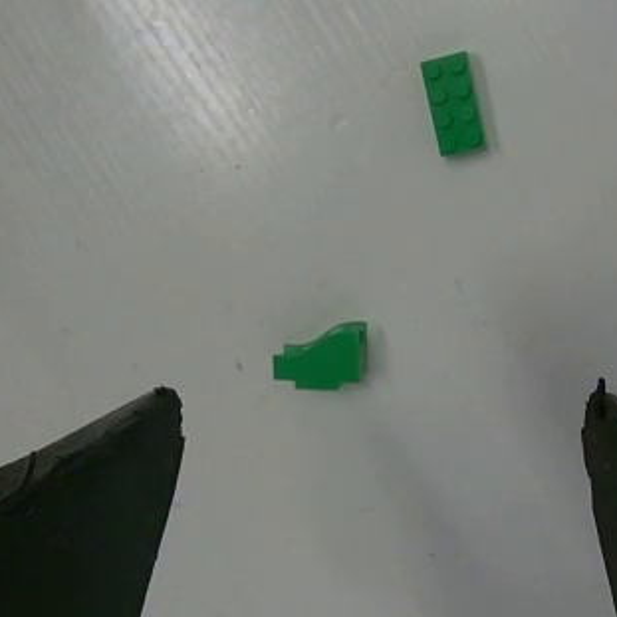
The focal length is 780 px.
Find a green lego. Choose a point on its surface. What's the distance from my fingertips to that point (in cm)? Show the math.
Where the fingertips would meet: at (379, 408), depth ~ 14.9 cm
Green lego: at (451, 82), depth ~ 25.8 cm
Ahead = object depth - fingertip depth = 25.8 - 14.9 = 10.9 cm
Right of the fingertips ~ 2.0 cm
Down from the fingertips ~ -9.4 cm
Distance = sqrt(ahead**2 + right**2 + down**2) = sqrt(10.9**2 + 2.0**2 + (-9.4)**2) = 14.5 cm
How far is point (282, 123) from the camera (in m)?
0.275
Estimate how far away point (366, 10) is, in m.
0.262
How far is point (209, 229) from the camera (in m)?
0.288
